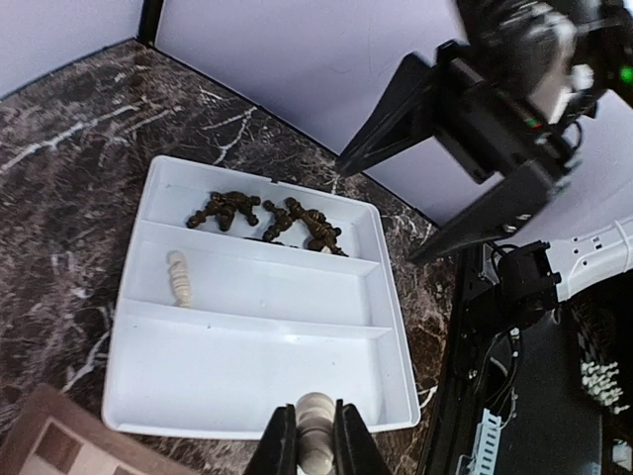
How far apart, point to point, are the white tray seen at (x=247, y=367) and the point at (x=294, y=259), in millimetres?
Roughly 126 millimetres
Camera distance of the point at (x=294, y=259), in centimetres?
Roughly 36.3 centimetres
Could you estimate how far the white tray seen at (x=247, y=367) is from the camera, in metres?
Roughly 0.288 metres
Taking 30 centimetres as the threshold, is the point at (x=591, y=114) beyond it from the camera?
No
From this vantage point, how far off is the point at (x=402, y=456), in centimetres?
Roughly 29.3 centimetres
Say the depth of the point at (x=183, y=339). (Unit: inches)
Roughly 10.9 inches
